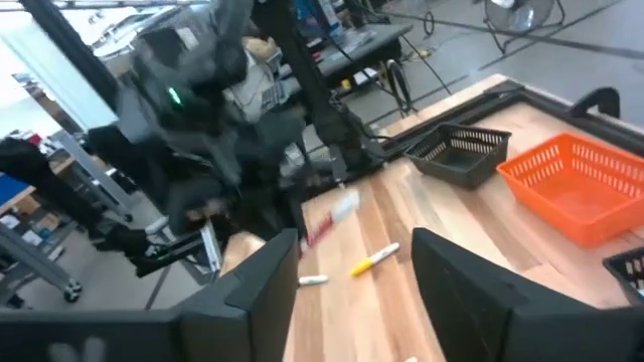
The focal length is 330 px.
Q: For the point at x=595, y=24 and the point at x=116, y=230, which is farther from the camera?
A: point at x=595, y=24
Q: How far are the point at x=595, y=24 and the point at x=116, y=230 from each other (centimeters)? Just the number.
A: 351
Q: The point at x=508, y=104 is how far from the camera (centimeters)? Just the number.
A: 68
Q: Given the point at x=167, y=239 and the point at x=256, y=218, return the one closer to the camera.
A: point at x=256, y=218
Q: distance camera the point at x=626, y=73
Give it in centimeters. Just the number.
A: 195
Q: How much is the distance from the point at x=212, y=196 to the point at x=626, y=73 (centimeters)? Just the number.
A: 262
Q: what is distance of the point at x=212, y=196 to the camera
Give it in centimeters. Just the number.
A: 32
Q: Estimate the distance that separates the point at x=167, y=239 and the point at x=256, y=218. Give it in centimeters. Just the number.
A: 67
